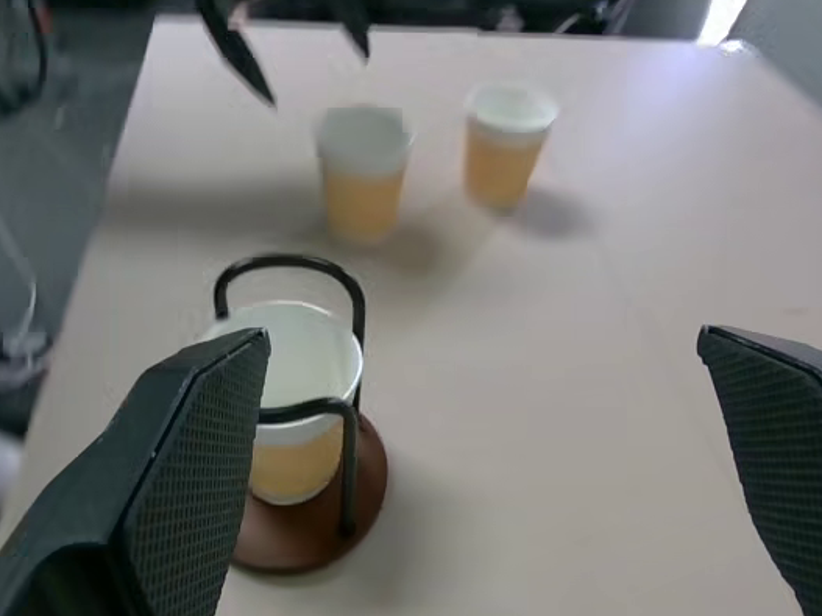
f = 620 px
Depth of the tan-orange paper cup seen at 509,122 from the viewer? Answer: 46.9 cm
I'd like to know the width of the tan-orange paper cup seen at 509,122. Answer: 6.0 cm
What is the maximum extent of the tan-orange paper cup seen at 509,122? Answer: 9.9 cm
